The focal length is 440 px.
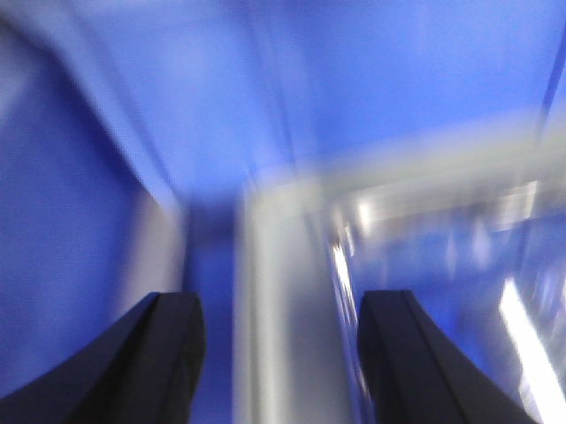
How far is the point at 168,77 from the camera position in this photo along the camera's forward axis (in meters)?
0.302

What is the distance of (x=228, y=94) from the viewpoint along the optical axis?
31.6cm

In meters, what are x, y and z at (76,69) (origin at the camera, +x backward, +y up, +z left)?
(-0.292, 0.081, 0.130)

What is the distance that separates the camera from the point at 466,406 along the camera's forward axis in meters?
0.071

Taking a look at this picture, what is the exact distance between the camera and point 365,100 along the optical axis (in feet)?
1.101

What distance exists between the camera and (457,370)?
8.1 centimetres

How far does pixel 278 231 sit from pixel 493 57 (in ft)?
0.669

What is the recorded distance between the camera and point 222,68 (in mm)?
300

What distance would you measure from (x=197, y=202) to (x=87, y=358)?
310mm

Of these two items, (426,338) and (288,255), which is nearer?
(426,338)

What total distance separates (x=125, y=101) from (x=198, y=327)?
242 millimetres

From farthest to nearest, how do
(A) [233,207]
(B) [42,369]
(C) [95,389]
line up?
1. (A) [233,207]
2. (B) [42,369]
3. (C) [95,389]

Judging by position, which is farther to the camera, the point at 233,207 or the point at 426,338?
the point at 233,207

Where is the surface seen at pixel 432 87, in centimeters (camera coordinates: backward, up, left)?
(-33.6, 8.0, -12.2)

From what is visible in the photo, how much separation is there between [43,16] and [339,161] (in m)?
0.237

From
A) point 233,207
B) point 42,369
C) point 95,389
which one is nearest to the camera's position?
point 95,389

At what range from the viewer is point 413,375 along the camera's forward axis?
80 mm

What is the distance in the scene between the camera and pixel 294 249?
0.309 metres

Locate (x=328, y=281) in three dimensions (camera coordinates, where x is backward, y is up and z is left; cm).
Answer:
(-29.7, -6.1, -3.8)

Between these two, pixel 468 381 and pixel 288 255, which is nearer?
pixel 468 381

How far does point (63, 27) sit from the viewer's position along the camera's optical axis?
273 millimetres

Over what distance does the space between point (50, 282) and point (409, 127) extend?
295 millimetres

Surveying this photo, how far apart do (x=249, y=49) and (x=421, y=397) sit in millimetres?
256
